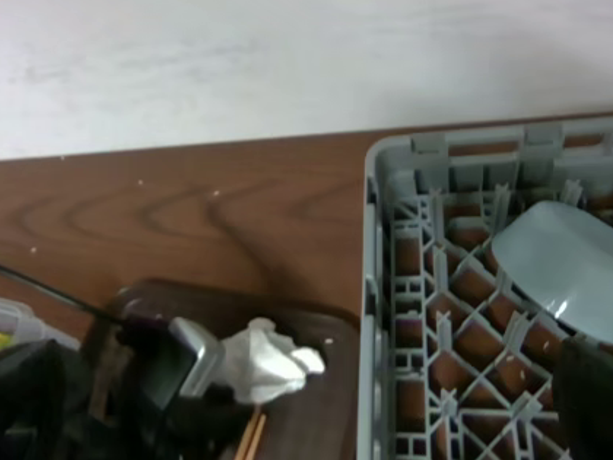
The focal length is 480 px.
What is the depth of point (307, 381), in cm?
43.0
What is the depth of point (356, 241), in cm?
49.5
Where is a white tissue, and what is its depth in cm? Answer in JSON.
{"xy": [266, 368], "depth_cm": 42.3}
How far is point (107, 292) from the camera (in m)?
0.539
